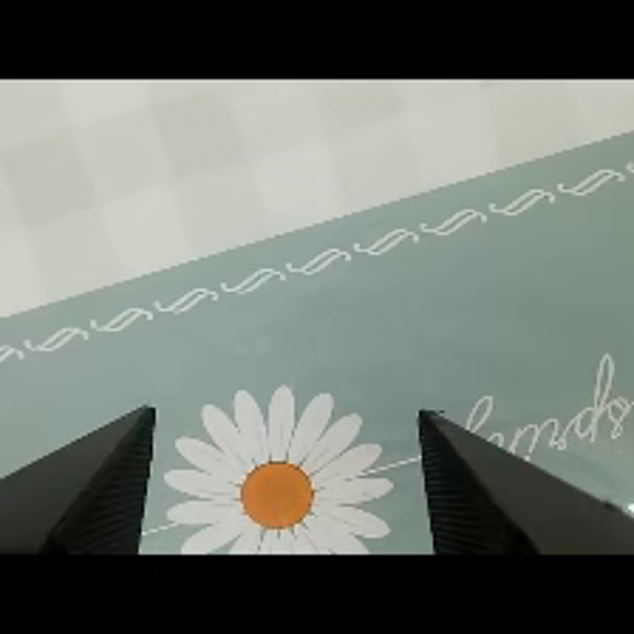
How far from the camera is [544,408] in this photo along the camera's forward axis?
35.7cm

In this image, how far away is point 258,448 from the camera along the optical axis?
359mm

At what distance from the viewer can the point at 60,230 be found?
1.117ft

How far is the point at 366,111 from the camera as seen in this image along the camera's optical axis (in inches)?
13.09

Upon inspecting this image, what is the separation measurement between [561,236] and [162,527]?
258 millimetres

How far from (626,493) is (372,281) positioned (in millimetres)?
180

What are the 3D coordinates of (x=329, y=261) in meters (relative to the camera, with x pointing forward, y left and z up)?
(0.344, -0.018, 0.033)

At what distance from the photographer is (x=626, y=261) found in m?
0.345

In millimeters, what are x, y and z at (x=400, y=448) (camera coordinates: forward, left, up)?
(360, -56, -64)

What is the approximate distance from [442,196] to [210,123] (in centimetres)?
12.0

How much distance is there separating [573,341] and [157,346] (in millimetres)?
215

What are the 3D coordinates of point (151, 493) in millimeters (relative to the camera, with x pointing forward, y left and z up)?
(362, 76, -89)

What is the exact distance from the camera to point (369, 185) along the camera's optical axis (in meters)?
0.338

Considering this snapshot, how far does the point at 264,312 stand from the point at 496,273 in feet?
0.393

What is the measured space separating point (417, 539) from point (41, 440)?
208 mm

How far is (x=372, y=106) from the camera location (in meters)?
0.332

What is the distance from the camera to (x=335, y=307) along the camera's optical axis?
0.348 m

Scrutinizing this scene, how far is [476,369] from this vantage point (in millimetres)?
353
